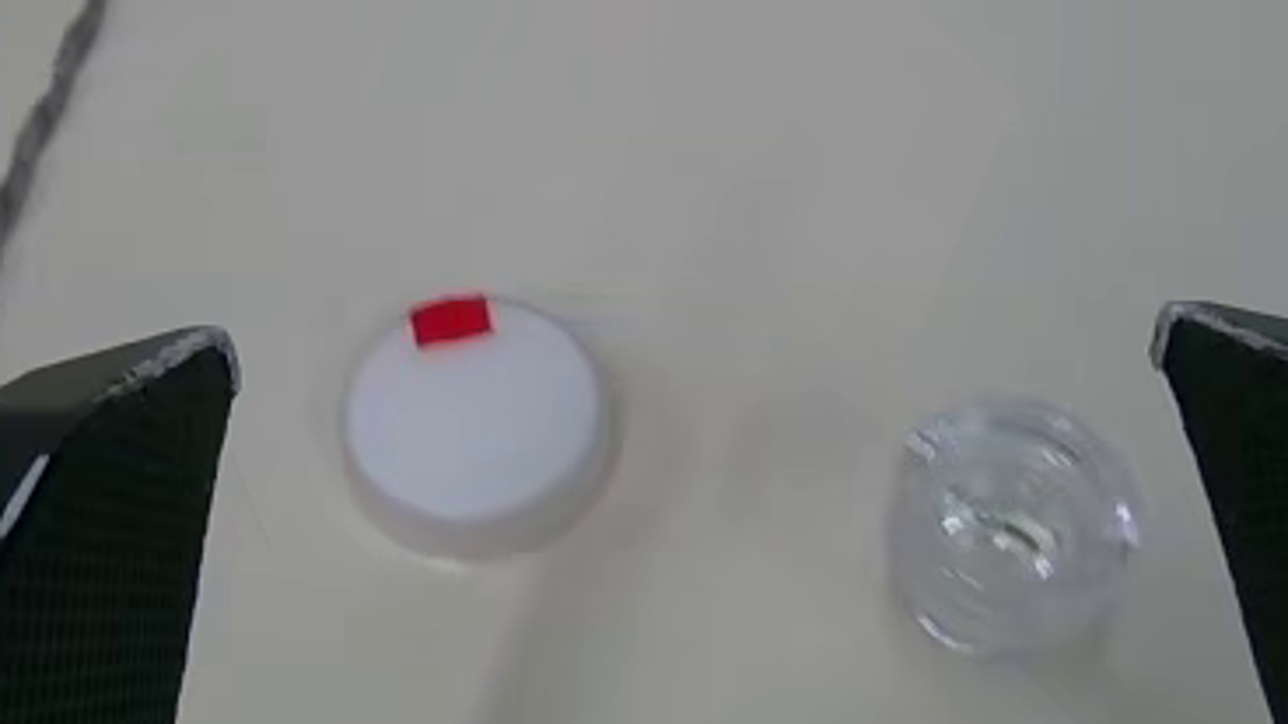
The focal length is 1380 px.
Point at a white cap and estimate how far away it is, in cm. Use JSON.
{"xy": [467, 424], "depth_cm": 19.3}
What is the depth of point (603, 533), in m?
0.19
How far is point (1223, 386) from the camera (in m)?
0.09
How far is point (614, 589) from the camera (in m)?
0.18
